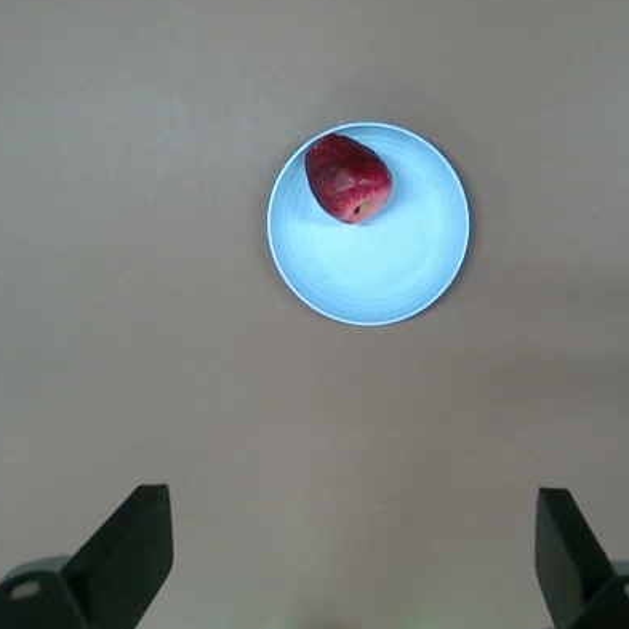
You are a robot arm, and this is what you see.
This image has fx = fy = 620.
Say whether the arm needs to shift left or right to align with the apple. left
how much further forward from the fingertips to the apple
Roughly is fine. Close to 390 millimetres.
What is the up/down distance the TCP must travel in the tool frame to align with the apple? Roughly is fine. Roughly 125 millimetres up.
